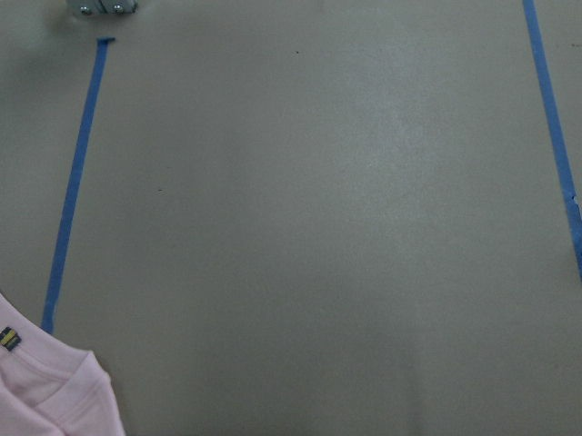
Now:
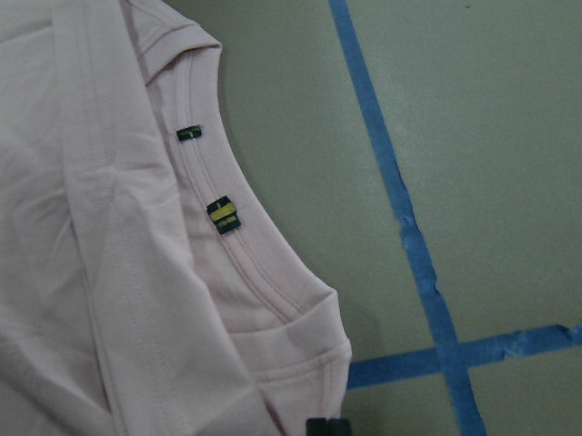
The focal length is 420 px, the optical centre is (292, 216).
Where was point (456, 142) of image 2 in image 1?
[101, 296]
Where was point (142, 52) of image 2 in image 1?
out of view
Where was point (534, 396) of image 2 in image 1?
out of view
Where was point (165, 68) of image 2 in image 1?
out of view
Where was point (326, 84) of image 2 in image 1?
[42, 234]
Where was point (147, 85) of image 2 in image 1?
out of view
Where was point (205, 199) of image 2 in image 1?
out of view
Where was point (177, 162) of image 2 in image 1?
out of view
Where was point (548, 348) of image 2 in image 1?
out of view
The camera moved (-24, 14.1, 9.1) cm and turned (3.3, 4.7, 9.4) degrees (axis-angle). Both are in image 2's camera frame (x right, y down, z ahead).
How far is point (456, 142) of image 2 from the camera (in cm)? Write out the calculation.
In image 1: (101, 296)
Lens distortion: small
Without the rotation = (101, 296) rotated by (-3.3, -4.7, -9.4) degrees = (73, 360)
Shift in x = 73 - 456 = -383 px
Pixels from centre = 73 - 292 = -219 px
Depth = (focal length * move right - pixels from centre * move ahead) / shift = (420 * (-24) - (-219) * 9.1) / (-383) = (-10080 - (-1992.9)) / (-383) = -8087.1 / (-383) = 21.1 cm
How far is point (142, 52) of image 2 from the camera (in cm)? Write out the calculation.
In image 1: out of view, so can't triangulate
Depth: about 24.0 cm
